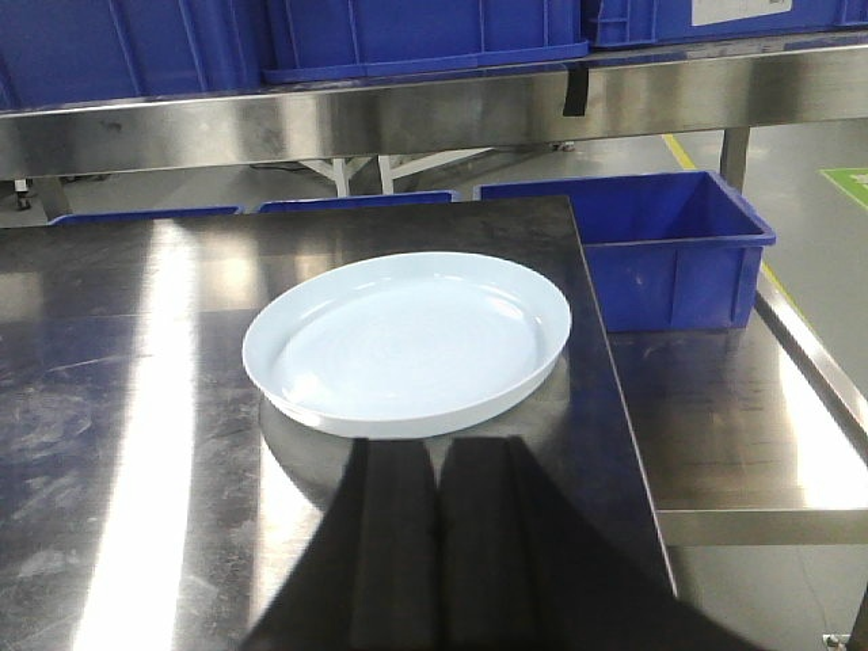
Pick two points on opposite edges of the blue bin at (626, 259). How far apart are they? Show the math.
True span ≈ 29.5 cm
Edge pixels: (623, 176), (629, 330)
Apparent span = √((629 - 623)² + (330 - 176)²) = 154 px
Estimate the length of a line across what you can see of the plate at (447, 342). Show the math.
True span ≈ 17.8 cm
Edge pixels: (243, 357), (567, 334)
Apparent span = √((567 - 243)² + (357 - 334)²) = 325 px
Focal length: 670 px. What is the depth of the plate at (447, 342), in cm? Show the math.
Depth = focal length · true span / apparent span = 670 · 17.8 / 325 = 36.7 cm
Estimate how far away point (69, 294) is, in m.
0.507
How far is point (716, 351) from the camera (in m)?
1.114
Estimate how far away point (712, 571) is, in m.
1.192
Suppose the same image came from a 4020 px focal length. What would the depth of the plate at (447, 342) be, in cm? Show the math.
Depth = focal length · true span / apparent span = 4020 · 17.8 / 325 = 220.2 cm
